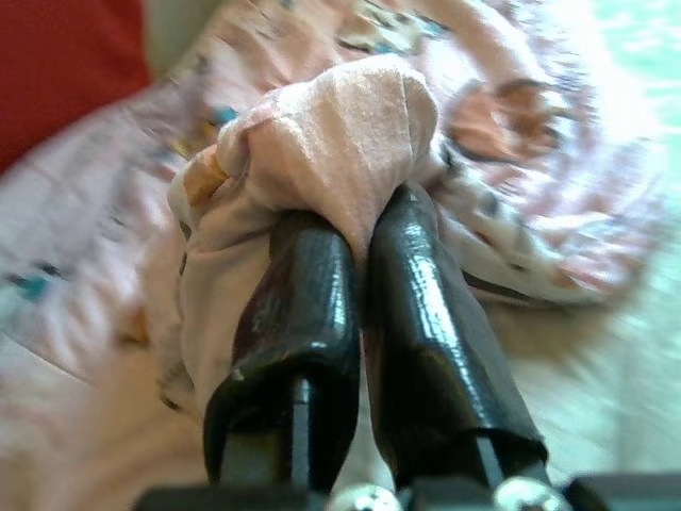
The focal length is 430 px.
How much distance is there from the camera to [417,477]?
73 mm

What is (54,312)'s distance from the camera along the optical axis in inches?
16.89

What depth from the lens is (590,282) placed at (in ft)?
1.20

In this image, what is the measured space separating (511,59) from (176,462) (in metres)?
0.64

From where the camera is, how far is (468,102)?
1.903 ft

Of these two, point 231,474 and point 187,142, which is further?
point 187,142

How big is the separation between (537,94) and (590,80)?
0.260 ft

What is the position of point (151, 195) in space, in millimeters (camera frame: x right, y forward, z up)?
(-228, 527, 69)

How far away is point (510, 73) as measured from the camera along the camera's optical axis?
595mm

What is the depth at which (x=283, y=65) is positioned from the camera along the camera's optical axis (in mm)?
684

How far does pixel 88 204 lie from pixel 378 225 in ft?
1.77

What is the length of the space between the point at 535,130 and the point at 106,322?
1.697 ft

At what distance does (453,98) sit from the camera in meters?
0.59

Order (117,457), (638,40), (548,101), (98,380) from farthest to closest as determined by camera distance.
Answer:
(638,40), (548,101), (98,380), (117,457)

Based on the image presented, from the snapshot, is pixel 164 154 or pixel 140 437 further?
pixel 164 154

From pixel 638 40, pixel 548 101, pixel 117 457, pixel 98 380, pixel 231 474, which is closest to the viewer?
pixel 231 474

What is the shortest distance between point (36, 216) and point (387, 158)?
52.7cm

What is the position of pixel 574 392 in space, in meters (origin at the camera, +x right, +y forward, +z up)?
(0.195, 0.343, -0.115)

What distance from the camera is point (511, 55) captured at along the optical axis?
2.022 ft

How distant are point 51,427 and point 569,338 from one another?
1.475 ft

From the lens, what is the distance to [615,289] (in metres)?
0.40

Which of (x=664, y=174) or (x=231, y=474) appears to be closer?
(x=231, y=474)

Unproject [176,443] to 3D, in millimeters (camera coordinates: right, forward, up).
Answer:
(-104, 278, -126)
